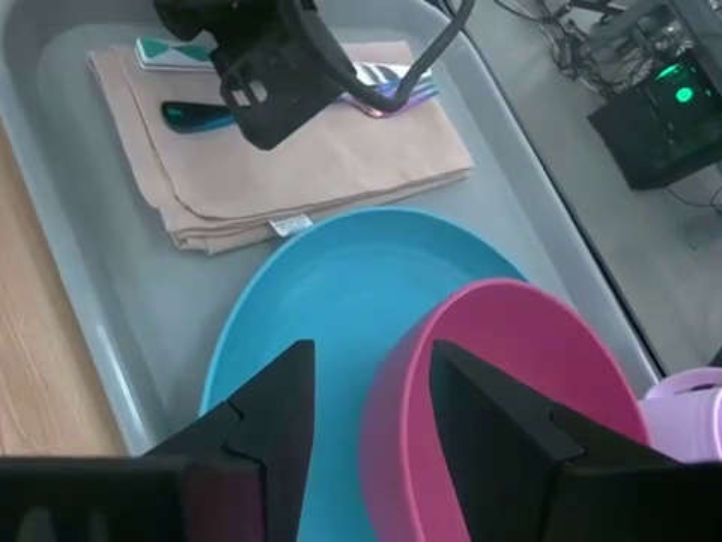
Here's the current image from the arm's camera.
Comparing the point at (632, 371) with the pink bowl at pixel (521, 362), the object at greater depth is the point at (632, 371).
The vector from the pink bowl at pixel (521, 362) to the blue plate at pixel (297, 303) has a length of twelve centimetres.
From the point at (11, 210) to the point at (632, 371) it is forty-one centimetres.
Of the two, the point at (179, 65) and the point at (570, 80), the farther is the point at (570, 80).
